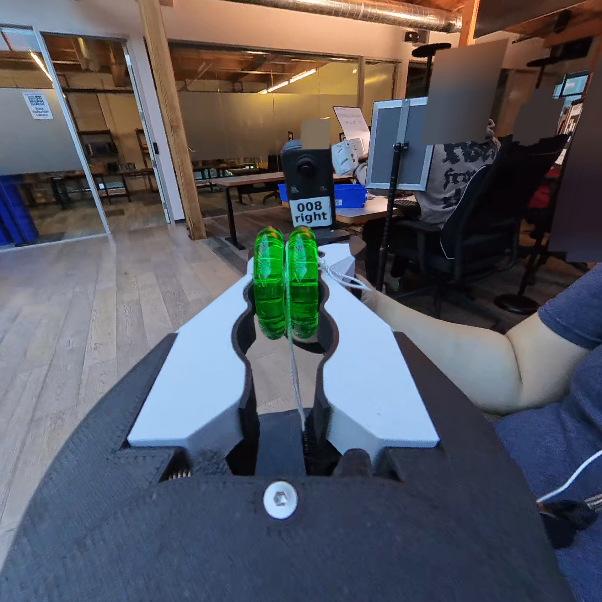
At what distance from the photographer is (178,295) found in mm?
2265

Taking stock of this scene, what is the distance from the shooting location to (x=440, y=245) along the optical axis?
1.48m

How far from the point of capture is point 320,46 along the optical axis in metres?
4.83

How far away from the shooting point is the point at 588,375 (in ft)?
0.86

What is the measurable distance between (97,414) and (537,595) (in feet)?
0.29

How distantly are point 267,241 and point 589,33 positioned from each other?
27.469 feet

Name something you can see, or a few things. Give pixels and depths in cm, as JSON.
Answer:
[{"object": "seated person", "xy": [457, 181], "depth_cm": 136.1}, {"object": "translucent green yoyo", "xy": [269, 285], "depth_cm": 11.9}]

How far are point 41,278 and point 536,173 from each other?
3.92 metres

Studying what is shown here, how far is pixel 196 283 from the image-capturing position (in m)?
2.45

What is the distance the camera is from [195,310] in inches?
80.31

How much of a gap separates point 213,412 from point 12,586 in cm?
3.9

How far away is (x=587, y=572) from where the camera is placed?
0.19m

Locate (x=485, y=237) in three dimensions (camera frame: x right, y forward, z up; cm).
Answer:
(89.7, 145.0, 30.9)

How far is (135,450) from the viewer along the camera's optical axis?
0.06 meters

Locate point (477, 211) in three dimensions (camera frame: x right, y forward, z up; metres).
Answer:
(0.780, 1.314, 0.400)

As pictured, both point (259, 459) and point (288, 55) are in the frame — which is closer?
point (259, 459)

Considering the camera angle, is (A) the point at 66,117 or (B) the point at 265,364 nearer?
(B) the point at 265,364
